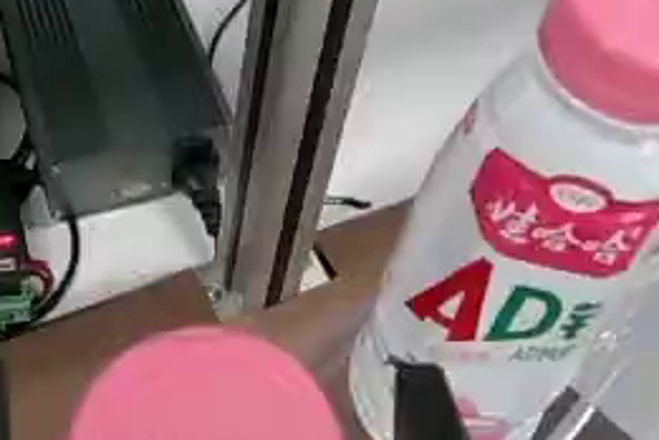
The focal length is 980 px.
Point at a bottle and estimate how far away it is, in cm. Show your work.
Location: (551, 183)
Edge pixels: (441, 154), (638, 258)
Span in the image = √((638 − 441)² + (258 − 154)²) = 223 px
Real span ≈ 5.3 cm
Distance = focal length × real span ÷ span in the image = 980 × 5.3 ÷ 223 = 23.3 cm
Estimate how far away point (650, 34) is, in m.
0.201
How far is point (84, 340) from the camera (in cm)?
55.4
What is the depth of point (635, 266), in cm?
23.9
